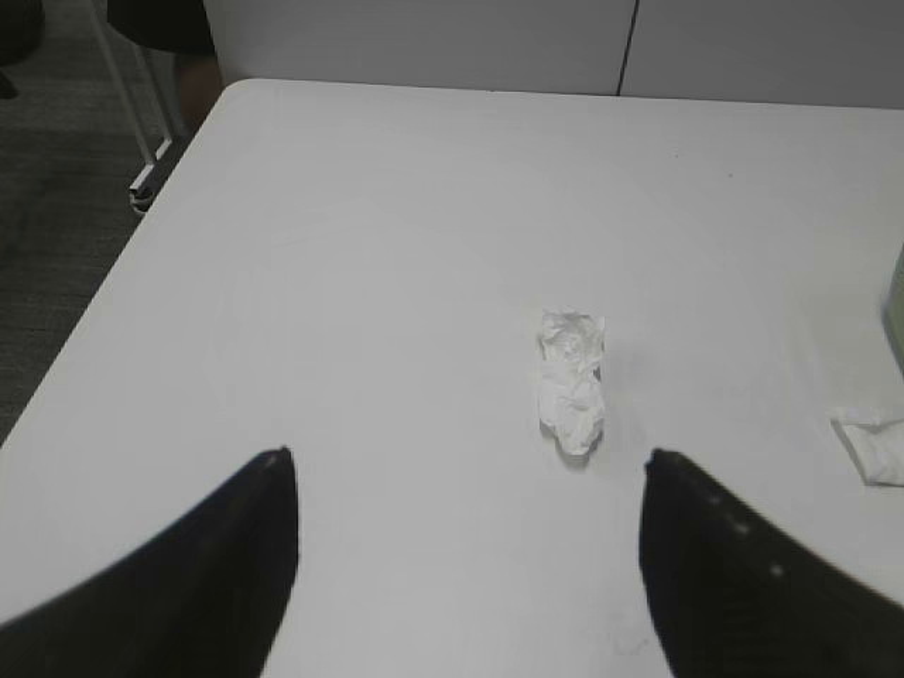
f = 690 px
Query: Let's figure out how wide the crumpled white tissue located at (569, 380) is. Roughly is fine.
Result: 0.04 m
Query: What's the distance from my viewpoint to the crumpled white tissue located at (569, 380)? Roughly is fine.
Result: 0.41 m
